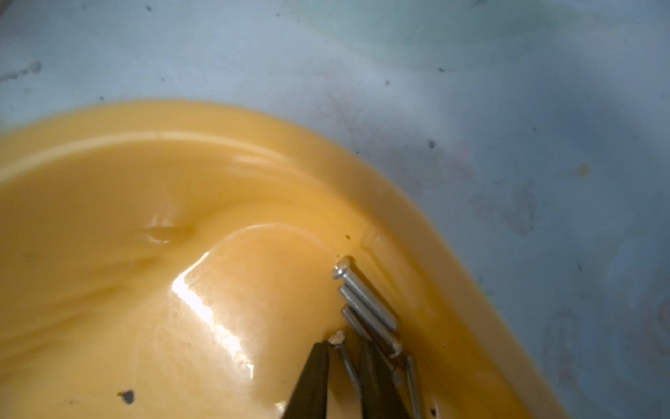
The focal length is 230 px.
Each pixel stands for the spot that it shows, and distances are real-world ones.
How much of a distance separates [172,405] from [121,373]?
2.3 cm

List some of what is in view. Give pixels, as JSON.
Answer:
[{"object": "box wall", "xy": [144, 174]}]

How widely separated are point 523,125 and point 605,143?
0.042 metres

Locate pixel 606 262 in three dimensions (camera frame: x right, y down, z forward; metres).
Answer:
(0.127, 0.020, 0.111)

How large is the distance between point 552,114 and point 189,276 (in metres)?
0.170

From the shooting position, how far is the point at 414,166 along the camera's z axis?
0.338 ft

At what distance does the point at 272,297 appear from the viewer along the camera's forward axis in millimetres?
95

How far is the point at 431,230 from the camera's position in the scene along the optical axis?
0.341ft

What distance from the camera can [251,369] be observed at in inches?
3.75

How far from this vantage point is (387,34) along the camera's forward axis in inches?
3.95

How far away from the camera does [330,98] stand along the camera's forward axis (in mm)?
99

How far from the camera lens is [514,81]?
0.346 feet

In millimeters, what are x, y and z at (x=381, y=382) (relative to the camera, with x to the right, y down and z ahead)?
(13, 46, 70)

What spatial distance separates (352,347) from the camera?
0.316 feet

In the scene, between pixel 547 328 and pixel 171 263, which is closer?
pixel 171 263

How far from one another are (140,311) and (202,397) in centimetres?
4.0

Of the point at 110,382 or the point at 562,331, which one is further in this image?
the point at 562,331
